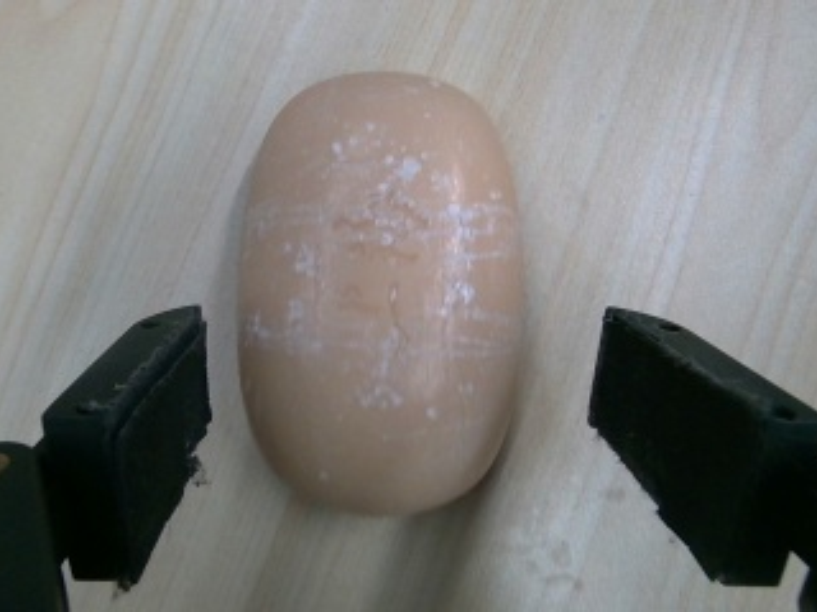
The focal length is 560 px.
Measure the width of the peach-coloured oval soap bar from the image. Tell me briefly.

I'd put it at 5.6 cm.

Quick question, how long is the peach-coloured oval soap bar? Tell me briefly.

8.9 cm.

What's the depth to the peach-coloured oval soap bar? Tell me briefly.

Somewhere near 10.4 cm.

